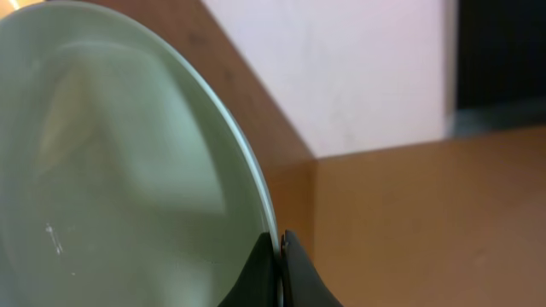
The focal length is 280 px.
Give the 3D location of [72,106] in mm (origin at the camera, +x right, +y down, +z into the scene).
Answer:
(-94, -22, 130)

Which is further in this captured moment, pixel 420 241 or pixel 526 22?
pixel 420 241

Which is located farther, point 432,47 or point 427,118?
point 427,118

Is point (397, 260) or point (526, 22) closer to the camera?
point (526, 22)

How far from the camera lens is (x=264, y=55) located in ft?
1.873

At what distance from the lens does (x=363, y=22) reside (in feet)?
1.587

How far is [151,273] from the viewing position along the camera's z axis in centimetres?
13.1

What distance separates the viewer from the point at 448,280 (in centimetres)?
56.9

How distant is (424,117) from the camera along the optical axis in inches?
26.78

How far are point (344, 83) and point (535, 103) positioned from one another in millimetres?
457

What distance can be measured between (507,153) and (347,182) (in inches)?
14.78

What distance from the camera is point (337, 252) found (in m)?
0.708

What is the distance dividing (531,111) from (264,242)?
0.868 meters

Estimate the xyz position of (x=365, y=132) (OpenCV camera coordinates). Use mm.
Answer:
(260, -54, 756)

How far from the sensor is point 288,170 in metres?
0.691

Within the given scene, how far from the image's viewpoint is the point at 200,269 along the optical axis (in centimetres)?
12.5

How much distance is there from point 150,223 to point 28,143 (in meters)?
0.074
